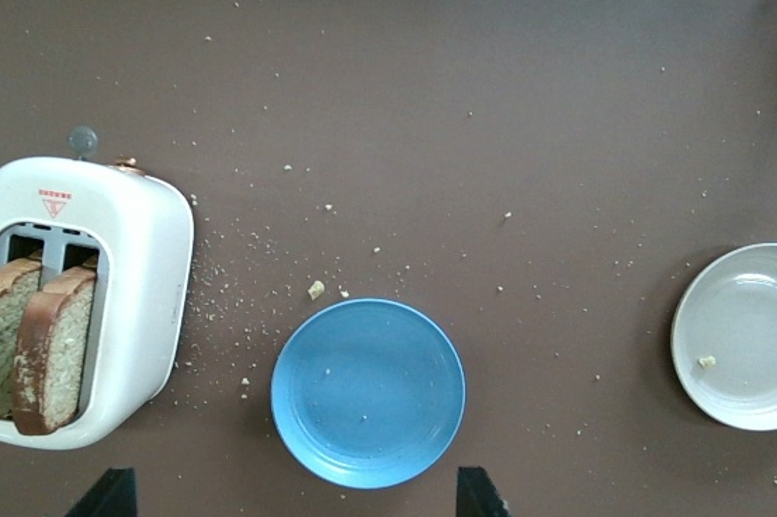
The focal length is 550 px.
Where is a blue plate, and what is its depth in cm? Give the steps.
Pixel: (370, 378)
Opposite edges: (271, 394), (464, 394)
Size in the image = 464 - 271 = 193 px
Real size: about 19.6 cm
Distance = focal length * real size / size in the image = 550 * 19.6 / 193 = 55.9 cm
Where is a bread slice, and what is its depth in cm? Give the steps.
Pixel: (56, 315)
Opposite edges: (38, 435), (61, 274)
Size in the image = sqrt((61 - 38)^2 + (435 - 274)^2) = 163 px
Real size: about 10.9 cm
Distance = focal length * real size / size in the image = 550 * 10.9 / 163 = 36.8 cm
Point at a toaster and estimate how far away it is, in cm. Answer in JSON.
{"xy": [79, 210], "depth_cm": 39.6}
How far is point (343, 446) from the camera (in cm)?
57.3
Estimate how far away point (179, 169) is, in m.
0.55
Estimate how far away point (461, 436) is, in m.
0.58
